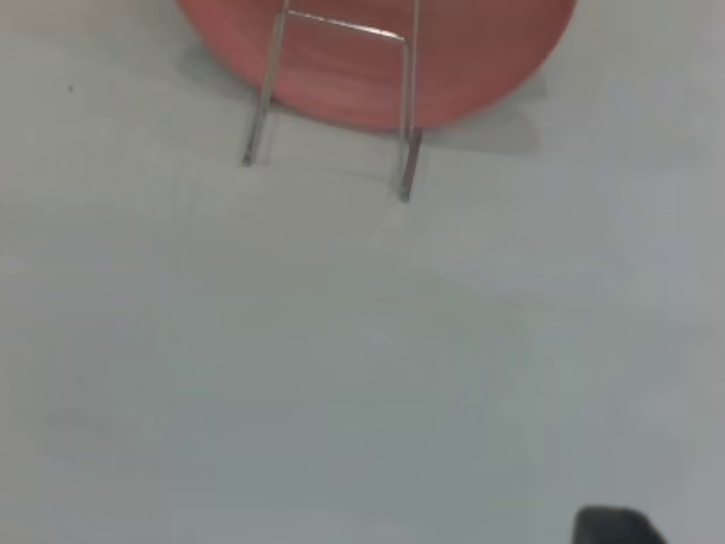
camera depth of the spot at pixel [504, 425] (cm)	47.4
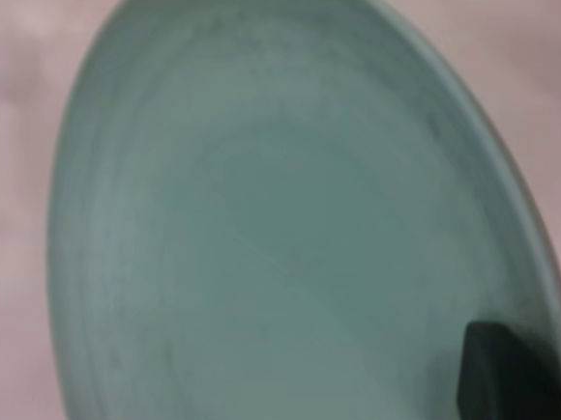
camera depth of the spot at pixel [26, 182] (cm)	34.9
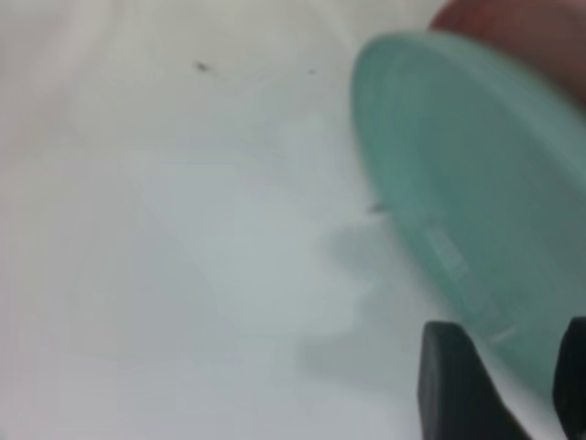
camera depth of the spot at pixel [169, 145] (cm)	33.8
